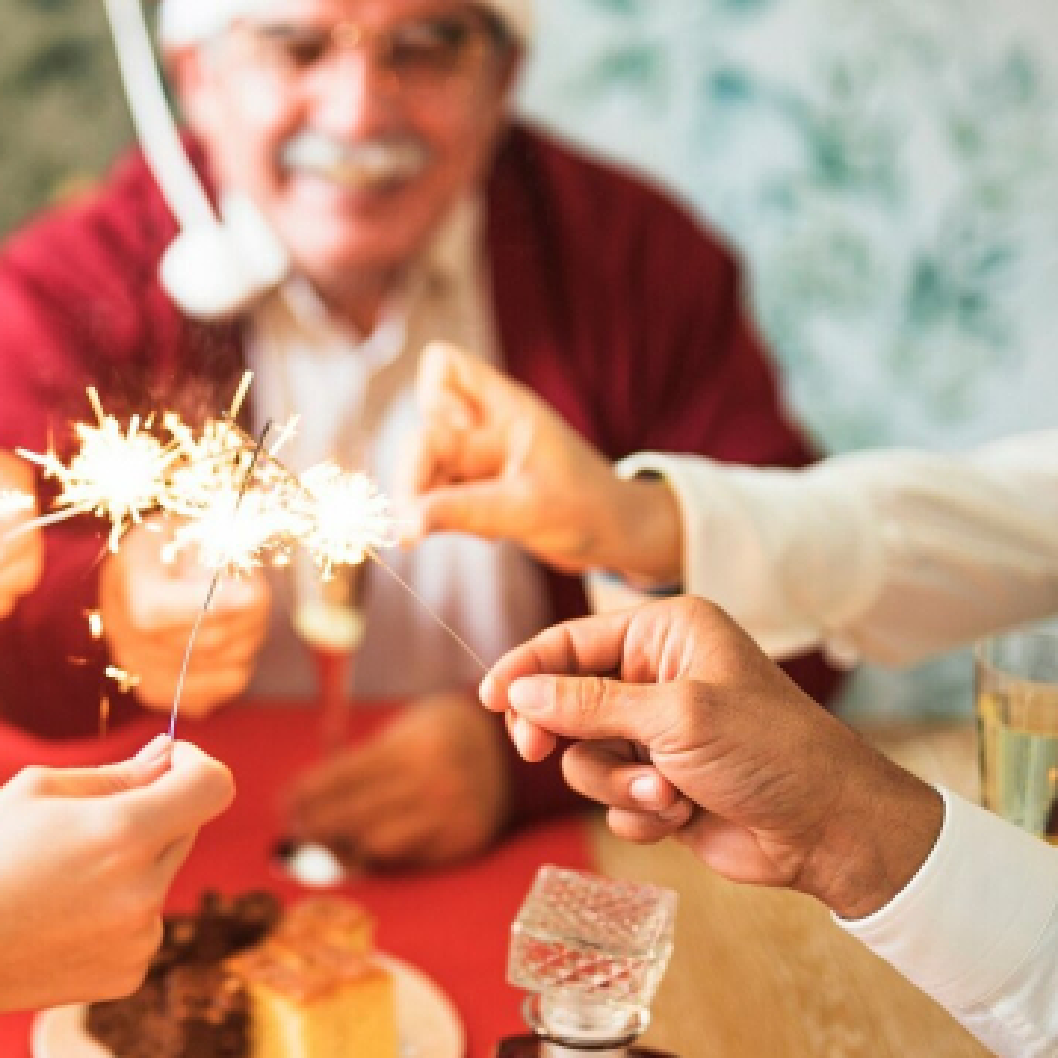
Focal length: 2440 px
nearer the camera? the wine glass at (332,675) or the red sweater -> The wine glass
